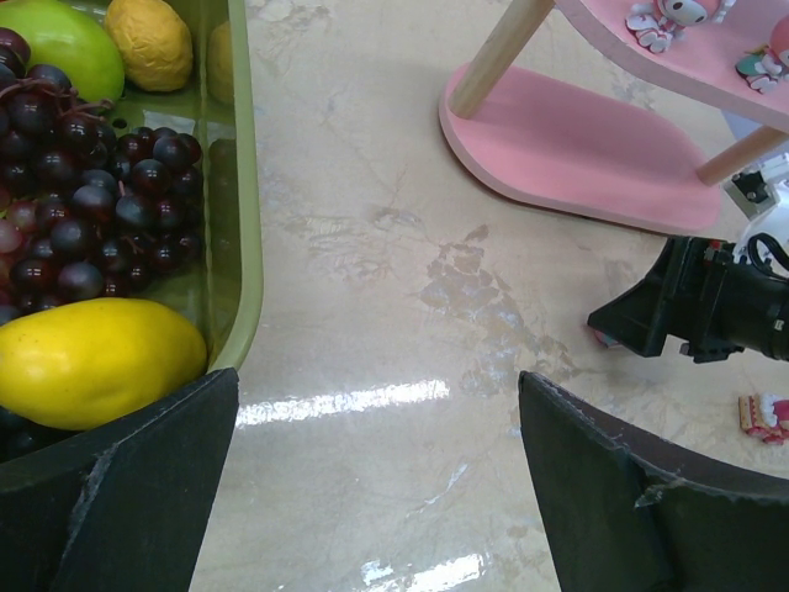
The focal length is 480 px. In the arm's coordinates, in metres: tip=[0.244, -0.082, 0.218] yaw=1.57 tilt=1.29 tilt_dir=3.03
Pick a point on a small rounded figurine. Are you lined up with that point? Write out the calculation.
Small rounded figurine: at (766, 67)
Going straight down, the gripper lands at: (277, 454)
Offset right in the image ≈ 0.314 m
Offset up in the image ≈ 0.275 m
Image right, in the arm's axes = (cos(yaw), sin(yaw)) = (cos(1.57), sin(1.57)) = (0.001, 1.000)
Image up, in the arm's axes = (-sin(yaw), cos(yaw)) = (-1.000, 0.001)
Move = offset right × image right + offset up × image up = 0.314 × (0.001, 1.000) + 0.275 × (-1.000, 0.001) = (-0.275, 0.314) m
New position = tip + move = (0.244, -0.082) + (-0.275, 0.314) = (-0.031, 0.232) m
Distance to move = √((-0.275)² + 0.314²) = 0.417 m
Lined up (within 0.02 m)? 0.417 ≥ 0.02, so no
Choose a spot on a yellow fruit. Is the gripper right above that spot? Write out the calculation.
Yellow fruit: at (152, 37)
Going straight down, the gripper lands at: (277, 454)
Offset right in the image ≈ -0.122 m
Offset up in the image ≈ 0.258 m
Image right, in the arm's axes = (cos(yaw), sin(yaw)) = (cos(1.57), sin(1.57)) = (0.001, 1.000)
Image up, in the arm's axes = (-sin(yaw), cos(yaw)) = (-1.000, 0.001)
Move = offset right × image right + offset up × image up = -0.122 × (0.001, 1.000) + 0.258 × (-1.000, 0.001) = (-0.258, -0.122) m
New position = tip + move = (0.244, -0.082) + (-0.258, -0.122) = (-0.014, -0.204) m
Distance to move = √((-0.258)² + (-0.122)²) = 0.285 m
Lined up (within 0.02 m)? 0.285 ≥ 0.02, so no
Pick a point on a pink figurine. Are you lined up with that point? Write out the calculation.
Pink figurine: at (658, 21)
Going straight down, the gripper lands at: (277, 454)
Offset right in the image ≈ 0.202 m
Offset up in the image ≈ 0.271 m
Image right, in the arm's axes = (cos(yaw), sin(yaw)) = (cos(1.57), sin(1.57)) = (0.001, 1.000)
Image up, in the arm's axes = (-sin(yaw), cos(yaw)) = (-1.000, 0.001)
Move = offset right × image right + offset up × image up = 0.202 × (0.001, 1.000) + 0.271 × (-1.000, 0.001) = (-0.271, 0.202) m
New position = tip + move = (0.244, -0.082) + (-0.271, 0.202) = (-0.027, 0.120) m
Distance to move = √((-0.271)² + 0.202²) = 0.338 m
Lined up (within 0.02 m)? 0.338 ≥ 0.02, so no
